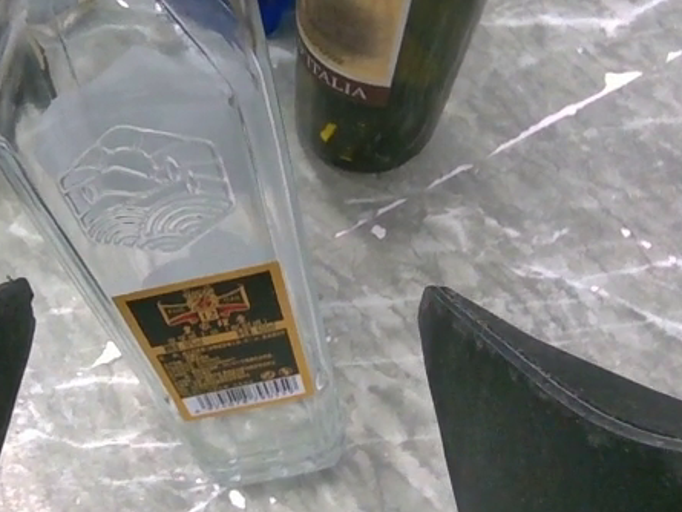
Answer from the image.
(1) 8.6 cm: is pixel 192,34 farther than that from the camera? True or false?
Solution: true
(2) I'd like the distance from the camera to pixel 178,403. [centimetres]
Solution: approximately 21.7 cm
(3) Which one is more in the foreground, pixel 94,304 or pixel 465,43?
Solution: pixel 94,304
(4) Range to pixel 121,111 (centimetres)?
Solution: approximately 13.3 cm
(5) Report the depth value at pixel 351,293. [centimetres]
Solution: approximately 32.8 cm
